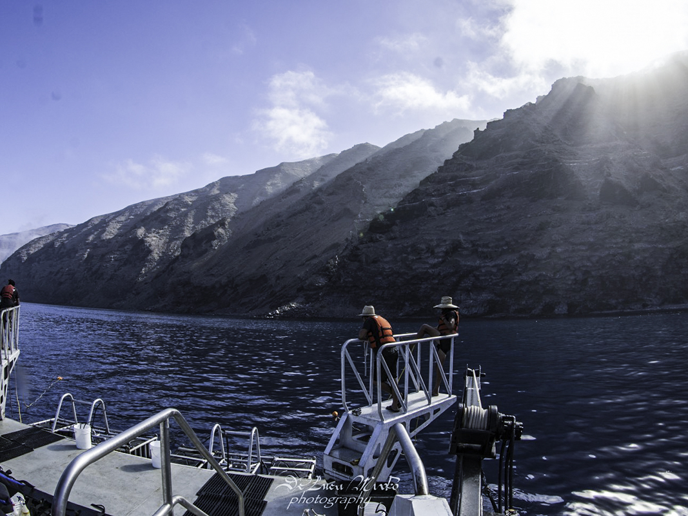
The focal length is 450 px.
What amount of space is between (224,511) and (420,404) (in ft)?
14.3

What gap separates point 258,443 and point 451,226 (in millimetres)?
73379

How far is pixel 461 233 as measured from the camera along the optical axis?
77426 mm

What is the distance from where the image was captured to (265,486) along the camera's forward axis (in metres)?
7.88

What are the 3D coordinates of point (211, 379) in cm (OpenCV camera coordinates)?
(-719, 658, 2394)

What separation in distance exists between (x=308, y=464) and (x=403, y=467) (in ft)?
8.21

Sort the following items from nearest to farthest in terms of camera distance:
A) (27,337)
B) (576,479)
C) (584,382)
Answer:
(576,479) → (584,382) → (27,337)

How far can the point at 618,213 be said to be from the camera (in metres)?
70.4

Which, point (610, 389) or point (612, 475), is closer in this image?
point (612, 475)

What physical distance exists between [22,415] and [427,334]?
57.2 feet

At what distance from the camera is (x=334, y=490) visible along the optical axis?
7462 mm

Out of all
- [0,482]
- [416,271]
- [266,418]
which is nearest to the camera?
[0,482]

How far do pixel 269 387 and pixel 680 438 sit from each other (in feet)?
51.9

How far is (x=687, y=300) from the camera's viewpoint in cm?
6513

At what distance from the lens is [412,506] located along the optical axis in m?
3.26

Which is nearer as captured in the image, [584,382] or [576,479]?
[576,479]

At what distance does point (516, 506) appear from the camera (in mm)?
8936

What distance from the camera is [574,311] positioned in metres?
66.1

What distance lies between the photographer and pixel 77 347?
3798cm

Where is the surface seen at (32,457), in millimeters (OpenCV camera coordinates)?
(-6520, 4179, 9190)

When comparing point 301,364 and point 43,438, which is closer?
point 43,438

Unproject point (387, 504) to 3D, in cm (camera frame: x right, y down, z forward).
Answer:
(69, 389, 706)

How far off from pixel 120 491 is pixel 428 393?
6058 millimetres
